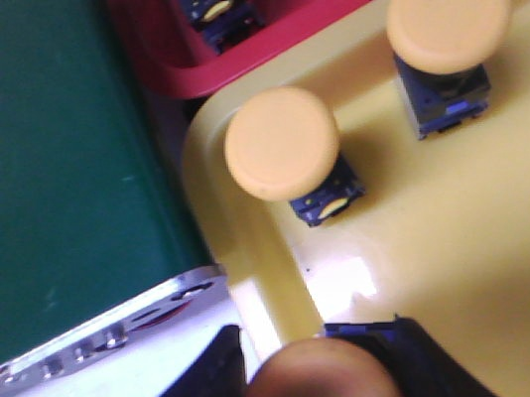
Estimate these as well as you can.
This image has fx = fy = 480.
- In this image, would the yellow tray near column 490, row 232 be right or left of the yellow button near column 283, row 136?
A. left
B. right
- B
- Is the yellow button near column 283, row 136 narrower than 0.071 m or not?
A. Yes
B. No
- A
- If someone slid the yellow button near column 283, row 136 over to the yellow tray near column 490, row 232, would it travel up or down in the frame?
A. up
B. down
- B
